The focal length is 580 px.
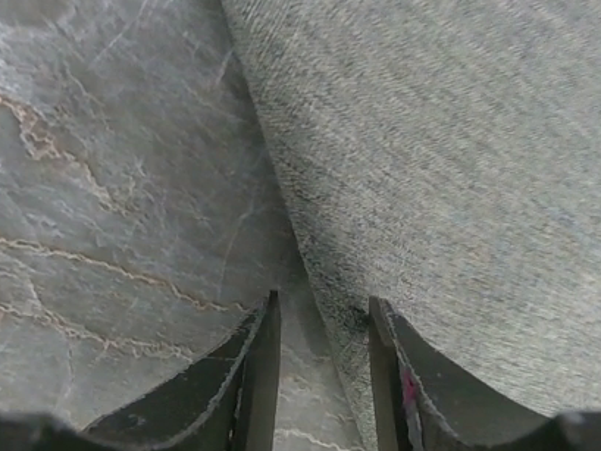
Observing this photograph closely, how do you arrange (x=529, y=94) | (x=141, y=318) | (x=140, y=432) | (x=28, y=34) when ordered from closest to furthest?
(x=140, y=432)
(x=28, y=34)
(x=141, y=318)
(x=529, y=94)

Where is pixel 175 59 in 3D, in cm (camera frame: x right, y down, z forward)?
(-2.8, -3.7, 13.1)

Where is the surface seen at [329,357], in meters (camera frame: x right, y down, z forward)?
(0.009, 0.038, 0.167)

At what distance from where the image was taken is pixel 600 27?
0.188 metres

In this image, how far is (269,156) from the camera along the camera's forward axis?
0.479 feet

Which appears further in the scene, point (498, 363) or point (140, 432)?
point (498, 363)

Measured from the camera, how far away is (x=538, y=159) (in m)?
0.187

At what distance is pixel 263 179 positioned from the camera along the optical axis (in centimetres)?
14.7

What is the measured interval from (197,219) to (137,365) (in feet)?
0.126

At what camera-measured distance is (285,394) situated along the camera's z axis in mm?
163

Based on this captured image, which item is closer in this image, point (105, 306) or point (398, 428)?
point (398, 428)

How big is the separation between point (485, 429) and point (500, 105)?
130 mm

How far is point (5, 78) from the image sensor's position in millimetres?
118

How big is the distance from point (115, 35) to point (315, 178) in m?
0.056

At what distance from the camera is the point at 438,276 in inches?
6.98

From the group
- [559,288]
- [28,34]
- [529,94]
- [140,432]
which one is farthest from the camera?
[559,288]

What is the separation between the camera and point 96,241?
0.132 m

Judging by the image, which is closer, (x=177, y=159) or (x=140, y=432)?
(x=140, y=432)

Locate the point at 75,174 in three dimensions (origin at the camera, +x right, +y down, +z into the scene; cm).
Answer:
(-4.9, -1.1, 12.7)

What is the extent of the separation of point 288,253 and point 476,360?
3.30 inches

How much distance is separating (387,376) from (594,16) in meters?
0.151

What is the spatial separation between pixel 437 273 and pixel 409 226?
0.020 metres

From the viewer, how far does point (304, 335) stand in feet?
0.529
